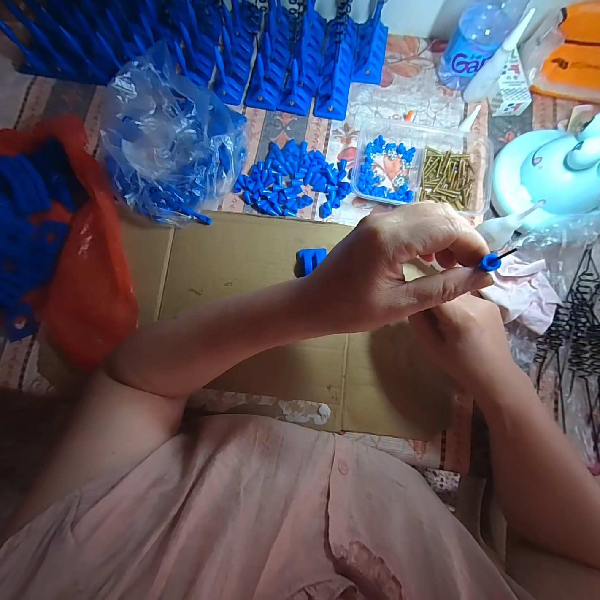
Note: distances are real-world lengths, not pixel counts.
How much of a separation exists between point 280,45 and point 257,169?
8.22 inches

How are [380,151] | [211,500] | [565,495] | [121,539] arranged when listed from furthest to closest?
[380,151]
[565,495]
[211,500]
[121,539]

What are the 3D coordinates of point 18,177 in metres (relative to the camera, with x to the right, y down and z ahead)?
(-0.370, -0.160, 0.347)

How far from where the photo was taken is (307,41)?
0.395m

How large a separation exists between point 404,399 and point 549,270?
23.7cm

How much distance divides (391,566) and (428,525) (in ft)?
0.157

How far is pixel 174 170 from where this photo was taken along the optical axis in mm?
327

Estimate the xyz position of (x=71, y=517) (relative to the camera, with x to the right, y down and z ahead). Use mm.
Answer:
(-122, 116, 142)

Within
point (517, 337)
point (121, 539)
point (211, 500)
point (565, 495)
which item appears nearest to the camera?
point (121, 539)

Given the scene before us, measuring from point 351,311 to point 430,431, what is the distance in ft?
0.770

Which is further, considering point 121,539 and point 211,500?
point 211,500

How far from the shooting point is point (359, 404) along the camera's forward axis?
1.013 ft

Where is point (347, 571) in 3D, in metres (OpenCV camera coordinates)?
(0.031, 0.181, 0.176)

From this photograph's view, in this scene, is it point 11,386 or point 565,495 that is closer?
point 565,495

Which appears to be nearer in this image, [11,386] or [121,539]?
[121,539]

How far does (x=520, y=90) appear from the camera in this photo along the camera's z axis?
0.359 metres

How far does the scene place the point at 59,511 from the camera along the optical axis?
146mm

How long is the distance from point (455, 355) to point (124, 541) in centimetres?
26.7

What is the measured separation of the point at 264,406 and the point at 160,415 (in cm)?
11.7

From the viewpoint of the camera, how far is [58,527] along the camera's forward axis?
0.139 metres

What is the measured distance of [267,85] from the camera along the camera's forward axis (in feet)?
1.242

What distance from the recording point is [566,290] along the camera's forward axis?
322 mm

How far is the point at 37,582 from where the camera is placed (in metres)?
0.120
